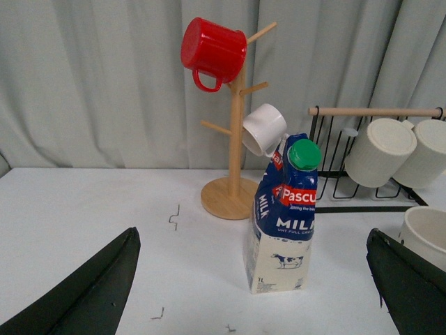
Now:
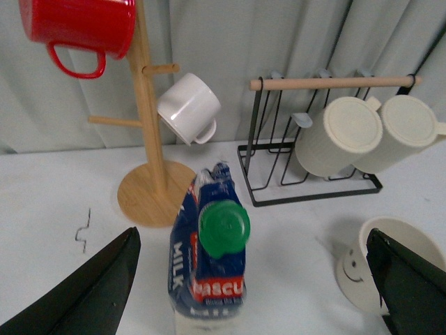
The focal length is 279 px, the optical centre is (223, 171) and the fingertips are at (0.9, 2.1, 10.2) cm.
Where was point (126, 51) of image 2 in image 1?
[235, 76]
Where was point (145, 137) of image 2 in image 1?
[232, 144]
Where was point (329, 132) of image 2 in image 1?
[372, 140]
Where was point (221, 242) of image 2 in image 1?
[305, 158]
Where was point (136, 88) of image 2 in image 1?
[233, 105]
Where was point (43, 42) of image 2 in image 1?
[193, 67]
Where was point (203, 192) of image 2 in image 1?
[289, 141]
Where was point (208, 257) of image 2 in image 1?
[294, 172]
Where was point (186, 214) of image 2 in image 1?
[269, 178]
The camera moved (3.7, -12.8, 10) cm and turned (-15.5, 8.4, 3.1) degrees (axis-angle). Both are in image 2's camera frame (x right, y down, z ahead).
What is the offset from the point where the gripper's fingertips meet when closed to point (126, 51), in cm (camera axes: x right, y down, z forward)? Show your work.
In image 1: (235, 76)
Lens distortion: small
With the camera's turn undone = (235, 76) rotated by (15.5, -8.4, -3.1) degrees = (184, -20)
Shift in y = -20 − 51 = -71 px
Pixels from centre = -20 − 171 = -191 px
Depth = (focal length × move down − pixels from centre × move ahead) ÷ shift = (279 × (-12.8) − (-191) × 10) ÷ (-71) = (-3571.2 − (-1910)) ÷ (-71) = -1661.2 ÷ (-71) = 23.4 cm
Right of the camera ≈ -8.2 cm
Down from the camera ≈ -10.2 cm
From the fingertips = (right, down, depth) − fingertips = (-8.2, -10.2, 23.4) − (0.9, 2.1, 10.2) = (-9.1, -12.3, 13.2) cm
Would closing now pinch that exact spot? no
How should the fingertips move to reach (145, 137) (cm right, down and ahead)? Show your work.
In image 1: (232, 144)
Lens distortion: small
With the camera's turn undone = (232, 144) rotated by (15.5, -8.4, -3.1) degrees = (186, 64)
Shift in y = 64 − 137 = -73 px
Pixels from centre = 64 − 171 = -107 px
Depth = (focal length × move down − pixels from centre × move ahead) ÷ shift = (279 × (-12.8) − (-107) × 10) ÷ (-73) = (-3571.2 − (-1070)) ÷ (-73) = -2501.2 ÷ (-73) = 34.3 cm
Right of the camera = (x − centre x) × depth ÷ focal length = (145 − 223) × 34.3 ÷ 279 = -9.6 cm
Down from the camera = (y − centre y) × depth ÷ focal length = (137 − 171) × 34.3 ÷ 279 = -4.2 cm
From the fingertips = (right, down, depth) − fingertips = (-9.6, -4.2, 34.3) − (0.9, 2.1, 10.2) = (-10.5, -6.3, 24.1) cm
Would closing now pinch that exact spot? no
